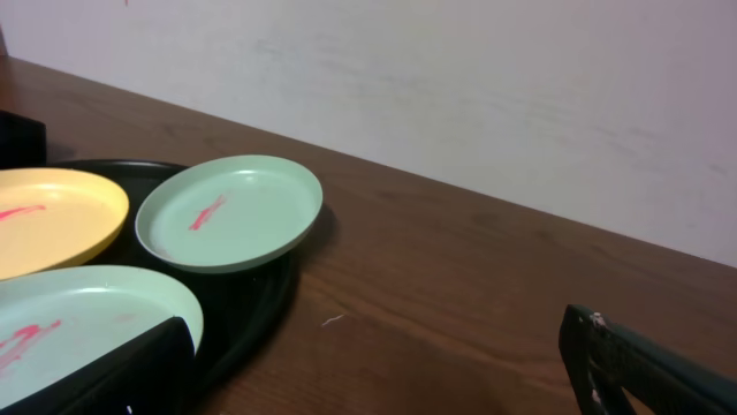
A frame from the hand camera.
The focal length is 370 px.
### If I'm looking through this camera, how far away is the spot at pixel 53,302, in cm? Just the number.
27.7

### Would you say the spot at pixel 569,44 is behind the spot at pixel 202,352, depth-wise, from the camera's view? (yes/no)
yes

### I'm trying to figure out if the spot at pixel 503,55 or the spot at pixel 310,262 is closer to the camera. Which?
spot at pixel 310,262

